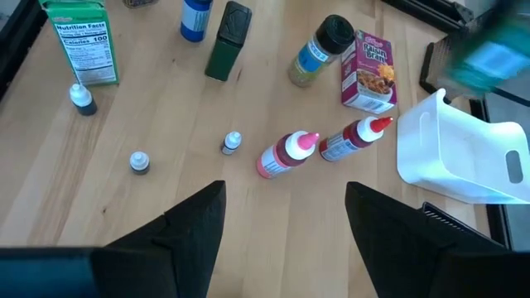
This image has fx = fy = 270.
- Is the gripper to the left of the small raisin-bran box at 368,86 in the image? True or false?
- true
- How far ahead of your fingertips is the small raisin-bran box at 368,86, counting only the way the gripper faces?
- 0.317m
